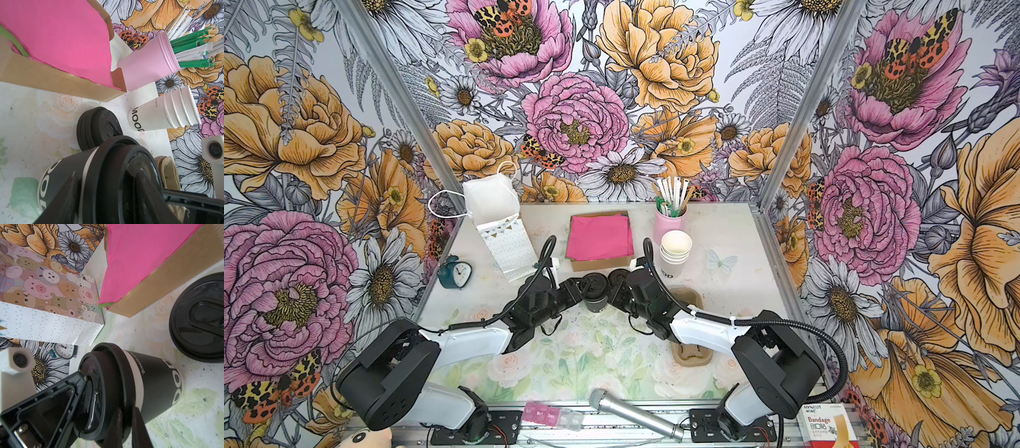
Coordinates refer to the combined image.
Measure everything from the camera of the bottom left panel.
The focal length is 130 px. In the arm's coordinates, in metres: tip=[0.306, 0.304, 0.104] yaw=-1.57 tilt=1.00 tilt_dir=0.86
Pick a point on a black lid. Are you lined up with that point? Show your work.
Black lid: pixel (106, 388)
Spot straight below the gripper: (148, 405)
Offset right in the picture ≈ -0.006 m
Offset up in the picture ≈ 0.017 m
Picture right, in the arm's axes = (cos(yaw), sin(yaw)) = (cos(-1.57), sin(-1.57)) = (0.001, -1.000)
Picture up, in the arm's axes = (-sin(yaw), cos(yaw)) = (1.000, 0.001)
Move = offset right × picture right + offset up × picture up = -0.006 × (0.001, -1.000) + 0.017 × (1.000, 0.001) = (0.017, 0.006) m
New position = tip + move = (0.306, 0.304) + (0.017, 0.006) = (0.323, 0.310) m
Distance to move = √(0.017² + 0.006²) = 0.018 m
Lined up (within 0.02 m)? 0.018 < 0.02, so yes
